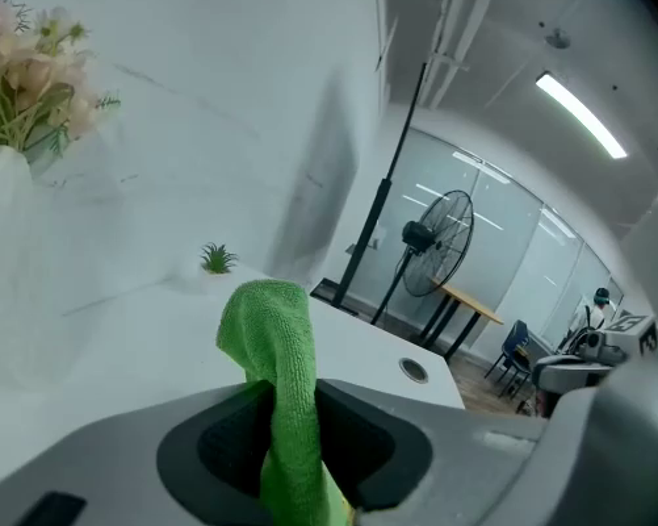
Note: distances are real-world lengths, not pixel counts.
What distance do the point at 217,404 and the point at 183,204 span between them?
33.9 centimetres

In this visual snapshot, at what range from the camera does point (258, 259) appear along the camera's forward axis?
0.653 metres

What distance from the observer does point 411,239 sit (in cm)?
140.1

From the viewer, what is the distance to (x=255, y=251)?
61.6 cm

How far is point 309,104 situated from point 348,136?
673 mm

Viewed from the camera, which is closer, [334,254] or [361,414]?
[361,414]

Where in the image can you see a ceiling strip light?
(581, 115)

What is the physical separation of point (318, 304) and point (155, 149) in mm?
430

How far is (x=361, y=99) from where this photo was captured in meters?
1.095

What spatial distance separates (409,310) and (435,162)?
6.723ft

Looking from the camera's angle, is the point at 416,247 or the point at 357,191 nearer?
the point at 416,247

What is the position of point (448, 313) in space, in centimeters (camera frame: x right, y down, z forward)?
(129.8, 51.7, 199.5)

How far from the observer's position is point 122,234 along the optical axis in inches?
7.30

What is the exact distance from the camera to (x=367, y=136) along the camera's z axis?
5.514 feet

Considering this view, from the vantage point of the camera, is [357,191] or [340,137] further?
[357,191]

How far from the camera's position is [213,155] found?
0.991 feet

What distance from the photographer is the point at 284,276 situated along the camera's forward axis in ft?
3.400

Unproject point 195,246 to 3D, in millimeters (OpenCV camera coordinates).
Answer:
(-267, -38, 343)
